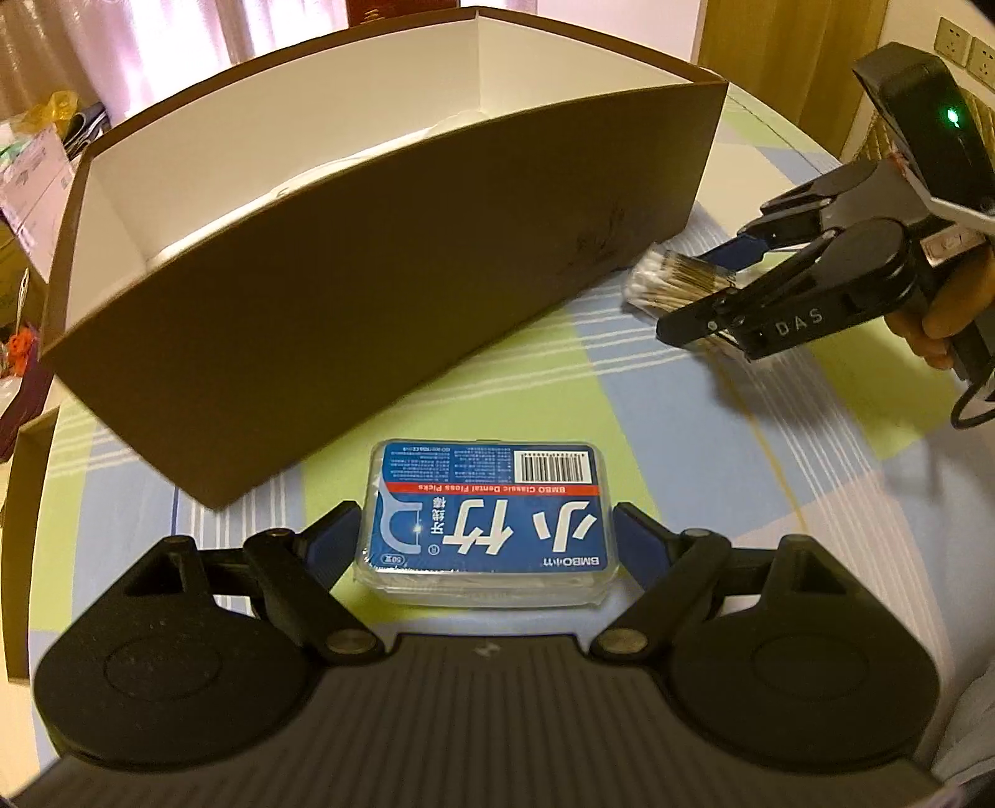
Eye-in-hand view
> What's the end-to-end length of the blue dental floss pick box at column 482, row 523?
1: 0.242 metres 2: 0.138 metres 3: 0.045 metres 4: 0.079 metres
4: 0.079 metres
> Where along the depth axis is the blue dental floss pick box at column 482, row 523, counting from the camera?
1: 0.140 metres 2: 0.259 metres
1: 0.140 metres
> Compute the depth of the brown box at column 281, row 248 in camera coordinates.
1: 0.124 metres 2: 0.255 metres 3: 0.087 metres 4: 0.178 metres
1: 0.124 metres
